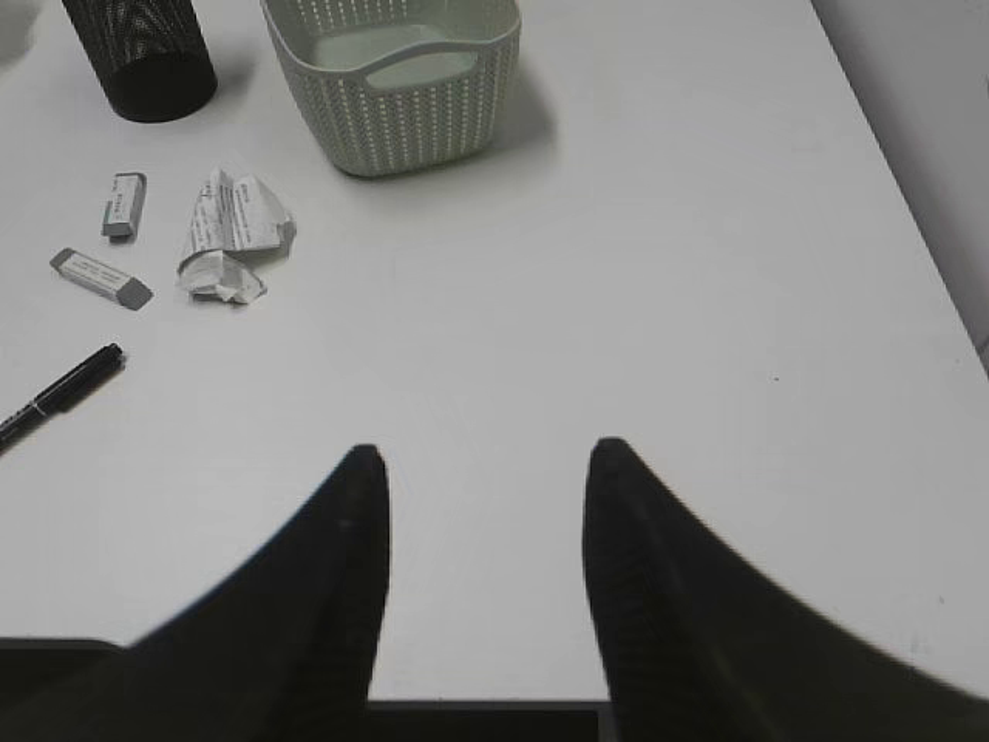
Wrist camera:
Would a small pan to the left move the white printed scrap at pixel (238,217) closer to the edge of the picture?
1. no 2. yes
1
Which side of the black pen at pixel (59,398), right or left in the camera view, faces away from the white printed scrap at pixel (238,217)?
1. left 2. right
1
